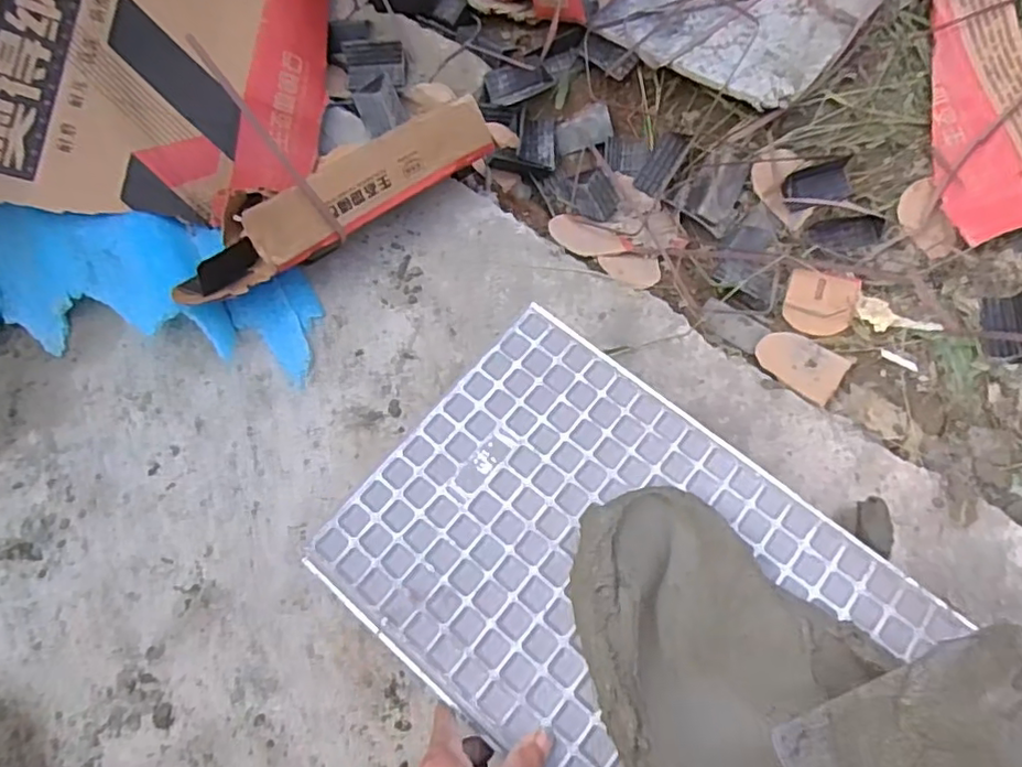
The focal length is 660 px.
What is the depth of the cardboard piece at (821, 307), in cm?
81.8
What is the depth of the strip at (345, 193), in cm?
72.4
